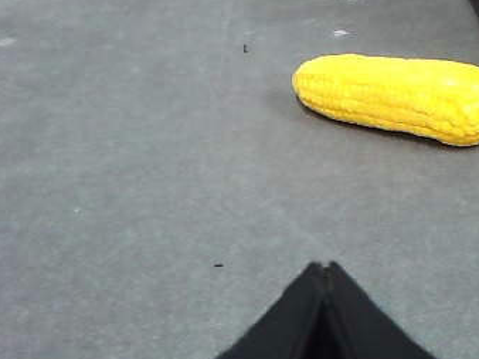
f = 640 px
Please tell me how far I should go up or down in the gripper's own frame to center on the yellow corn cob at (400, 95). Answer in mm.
Down: 23 mm
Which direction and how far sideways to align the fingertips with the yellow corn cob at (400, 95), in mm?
Right: 42 mm
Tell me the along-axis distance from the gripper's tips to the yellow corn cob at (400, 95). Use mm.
241 mm
